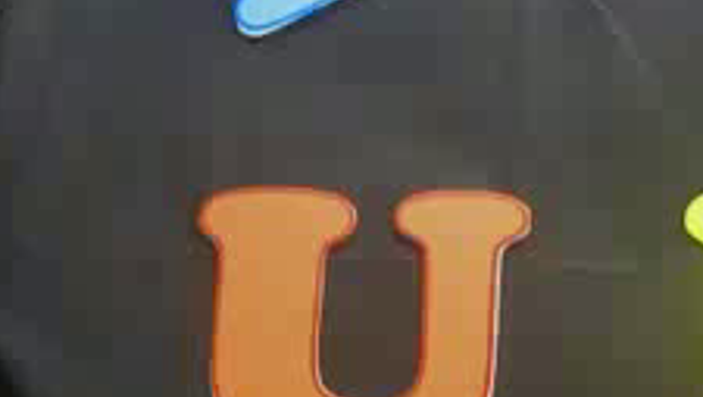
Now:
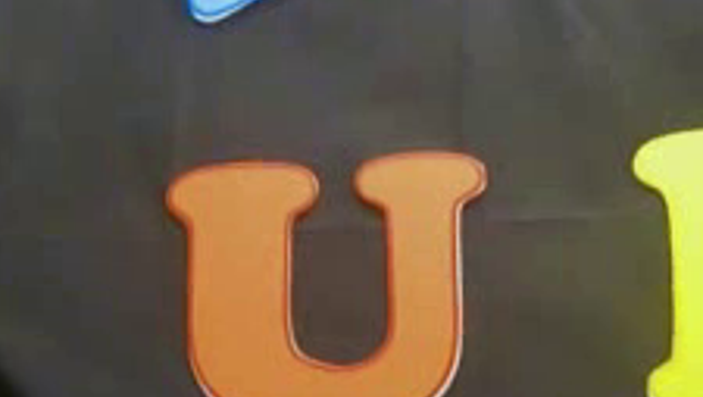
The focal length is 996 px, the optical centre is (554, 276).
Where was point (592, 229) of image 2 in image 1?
[636, 282]
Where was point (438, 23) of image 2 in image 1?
[492, 54]
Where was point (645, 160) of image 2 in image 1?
[696, 214]
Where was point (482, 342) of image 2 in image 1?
[514, 391]
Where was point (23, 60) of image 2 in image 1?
[61, 64]
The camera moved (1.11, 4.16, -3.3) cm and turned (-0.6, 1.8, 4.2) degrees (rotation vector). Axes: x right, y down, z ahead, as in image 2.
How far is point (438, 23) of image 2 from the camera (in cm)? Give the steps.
Same point in image 1: (492, 54)
Lens distortion: too large to triangulate
Depth: about 96.2 cm
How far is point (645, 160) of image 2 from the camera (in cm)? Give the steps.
Same point in image 1: (696, 214)
Lens distortion: too large to triangulate
Depth: about 93.8 cm
